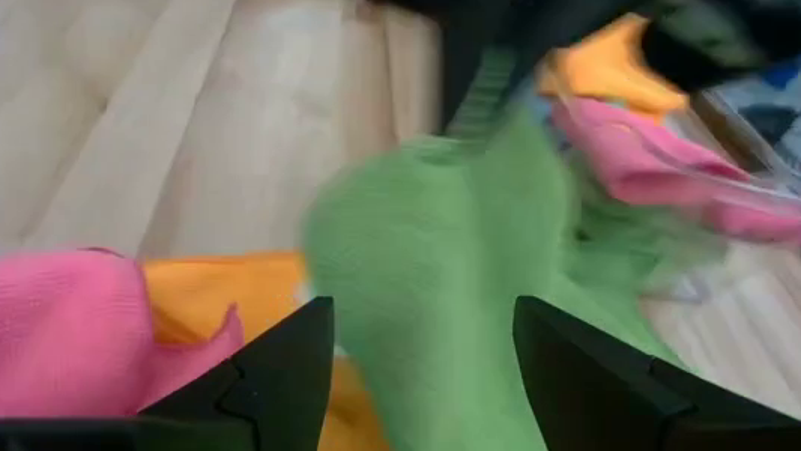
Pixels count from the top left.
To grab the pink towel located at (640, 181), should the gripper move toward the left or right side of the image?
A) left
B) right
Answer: B) right
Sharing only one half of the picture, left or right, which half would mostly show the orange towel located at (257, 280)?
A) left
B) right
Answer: A) left
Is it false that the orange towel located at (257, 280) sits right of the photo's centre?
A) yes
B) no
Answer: A) yes
